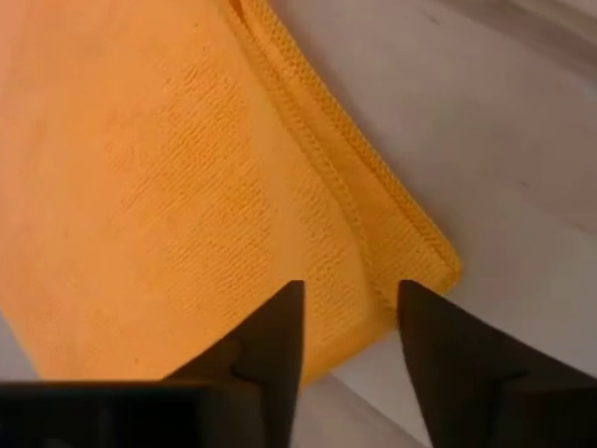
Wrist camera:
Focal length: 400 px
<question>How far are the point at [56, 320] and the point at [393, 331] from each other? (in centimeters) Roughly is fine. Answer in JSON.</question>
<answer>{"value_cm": 17}</answer>
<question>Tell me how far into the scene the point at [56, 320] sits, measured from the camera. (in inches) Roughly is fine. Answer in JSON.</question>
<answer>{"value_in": 8}</answer>
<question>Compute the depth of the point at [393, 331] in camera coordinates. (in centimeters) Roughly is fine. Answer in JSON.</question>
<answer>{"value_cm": 14}</answer>
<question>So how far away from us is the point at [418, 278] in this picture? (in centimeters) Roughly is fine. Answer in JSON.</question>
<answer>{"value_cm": 13}</answer>
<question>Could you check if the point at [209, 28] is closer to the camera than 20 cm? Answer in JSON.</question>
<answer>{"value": true}</answer>
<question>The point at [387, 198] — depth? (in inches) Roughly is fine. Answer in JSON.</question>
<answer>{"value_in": 5}</answer>
